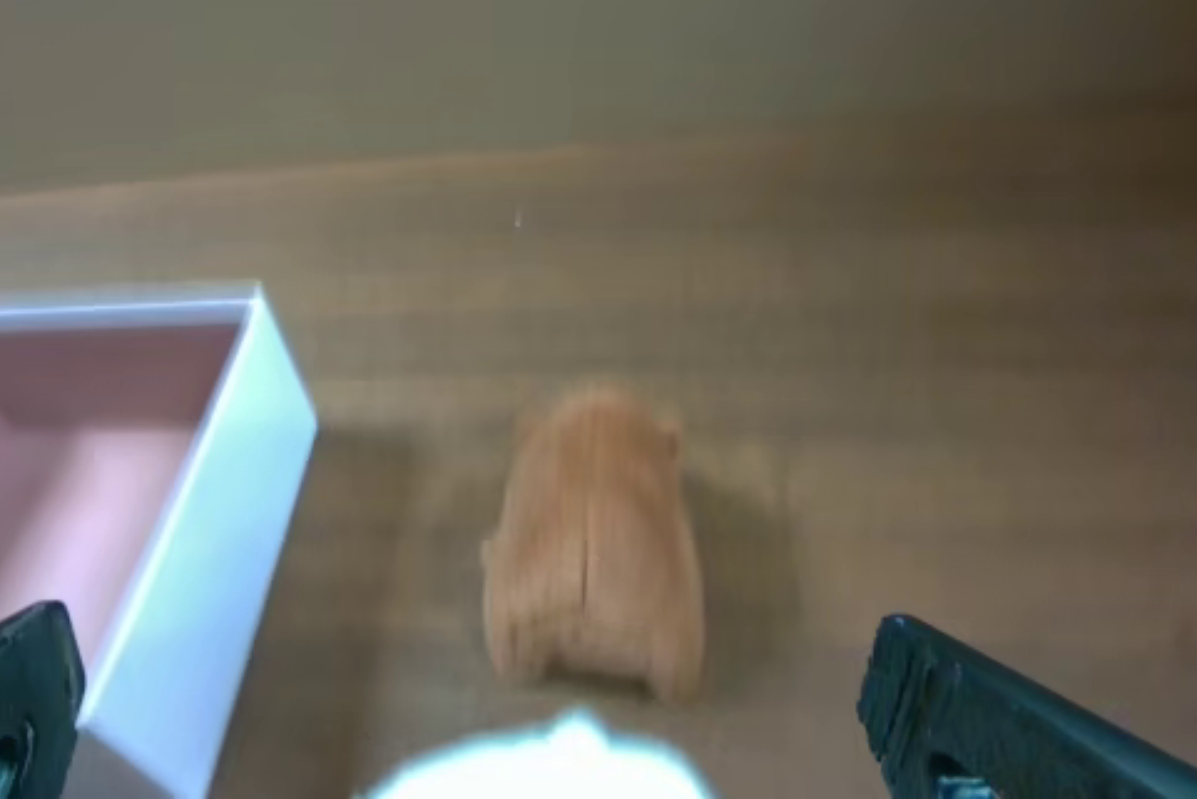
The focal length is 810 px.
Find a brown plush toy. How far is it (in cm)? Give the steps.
Pixel: (588, 551)
Edge pixels: (593, 387), (593, 670)
Size in pixels = 670 − 387 = 283 px
Real size ≈ 10.2 cm
Distance = focal length × real size ÷ size in pixels = 810 × 10.2 ÷ 283 = 29.2 cm
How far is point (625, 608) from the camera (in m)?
0.271
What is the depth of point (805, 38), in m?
0.528
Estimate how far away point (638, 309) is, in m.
0.459
